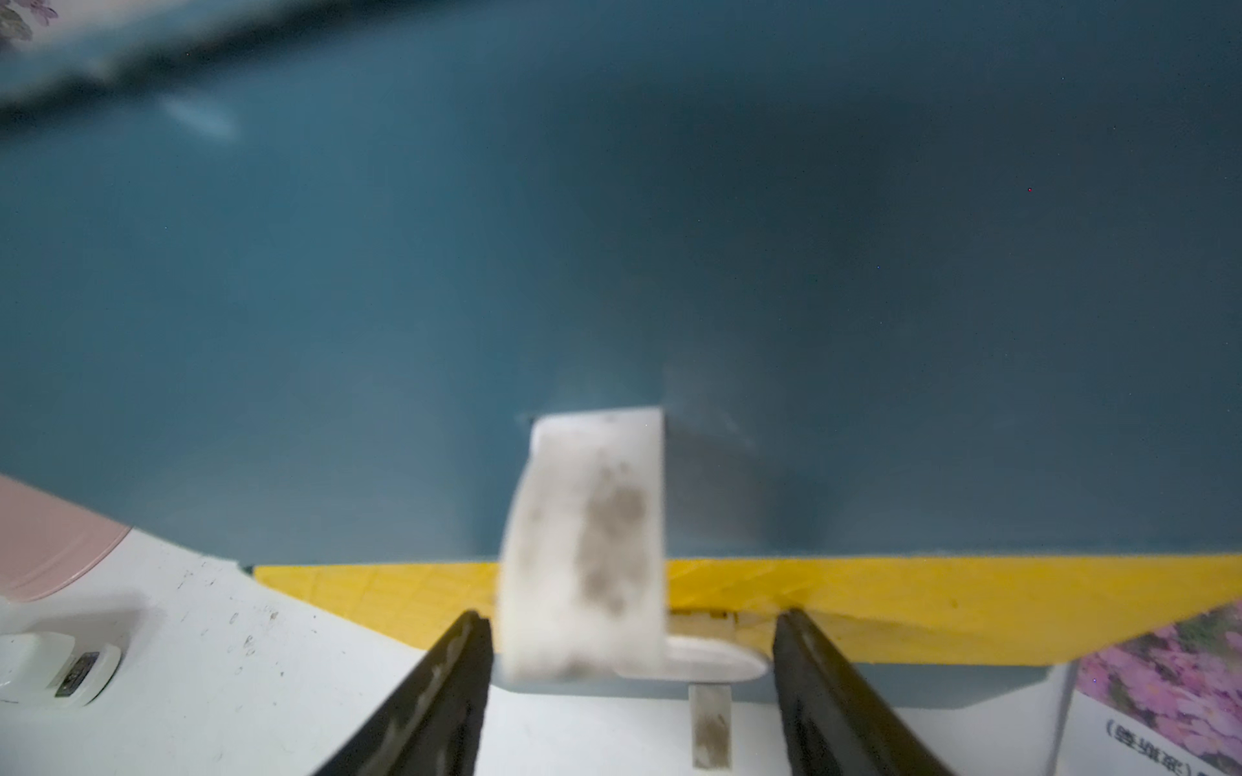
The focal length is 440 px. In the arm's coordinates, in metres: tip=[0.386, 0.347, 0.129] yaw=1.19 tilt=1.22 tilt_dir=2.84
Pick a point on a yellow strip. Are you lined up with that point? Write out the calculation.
Yellow strip: at (899, 610)
Where the gripper would land, going straight down: (625, 634)
Offset right in the picture ~ 0.056 m
Offset up in the picture ~ 0.001 m
Picture right, in the arm's axes = (cos(yaw), sin(yaw)) = (cos(1.19), sin(1.19)) = (0.372, 0.928)
Picture up, in the arm's axes = (-sin(yaw), cos(yaw)) = (-0.928, 0.372)
Move = offset right * picture right + offset up * picture up = 0.056 * (0.372, 0.928) + 0.001 * (-0.928, 0.372) = (0.020, 0.052) m
New position = tip + move = (0.386, 0.347) + (0.020, 0.052) = (0.406, 0.399) m
Length of the move = sqrt(0.020**2 + 0.052**2) = 0.056 m
Lined up (within 0.02 m)? 0.056 >= 0.02, so no
